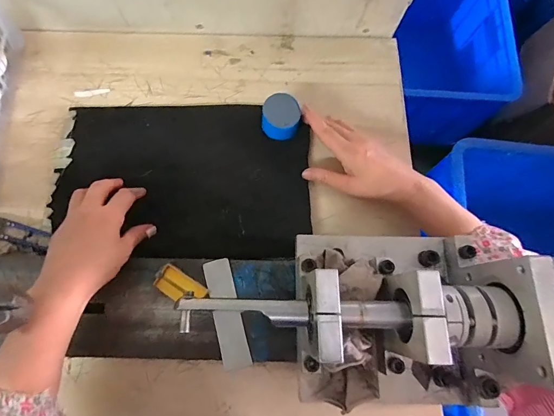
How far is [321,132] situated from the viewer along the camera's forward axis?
41.8 cm

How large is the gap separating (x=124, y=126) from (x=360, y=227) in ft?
1.11

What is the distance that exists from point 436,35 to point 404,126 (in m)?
0.83

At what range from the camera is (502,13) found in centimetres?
82.4

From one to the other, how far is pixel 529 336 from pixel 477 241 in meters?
0.14

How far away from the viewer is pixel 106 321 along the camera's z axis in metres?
0.35

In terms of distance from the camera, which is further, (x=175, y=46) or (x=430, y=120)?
(x=430, y=120)

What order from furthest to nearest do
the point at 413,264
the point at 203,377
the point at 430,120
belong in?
the point at 430,120 > the point at 203,377 > the point at 413,264

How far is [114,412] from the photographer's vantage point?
0.37 meters

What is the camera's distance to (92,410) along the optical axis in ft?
1.20

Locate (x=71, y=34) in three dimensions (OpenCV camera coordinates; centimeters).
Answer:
(-30.9, -26.0, 49.3)

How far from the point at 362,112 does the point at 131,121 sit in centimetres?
32.0

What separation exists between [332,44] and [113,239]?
1.356 feet

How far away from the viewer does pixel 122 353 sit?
34.9 centimetres

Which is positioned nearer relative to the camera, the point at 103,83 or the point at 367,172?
the point at 367,172

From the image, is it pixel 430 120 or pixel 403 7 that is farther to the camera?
pixel 430 120

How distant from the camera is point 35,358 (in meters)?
0.27

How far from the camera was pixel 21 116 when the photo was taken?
1.456 ft

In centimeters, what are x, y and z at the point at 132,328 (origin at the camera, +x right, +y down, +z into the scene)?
(-15.0, 12.3, 35.3)

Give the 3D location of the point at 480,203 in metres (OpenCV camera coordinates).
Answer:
(0.348, -0.009, 0.617)

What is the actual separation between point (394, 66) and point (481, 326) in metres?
0.38

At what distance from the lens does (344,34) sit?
51.2 centimetres

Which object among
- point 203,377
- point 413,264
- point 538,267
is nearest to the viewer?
point 538,267
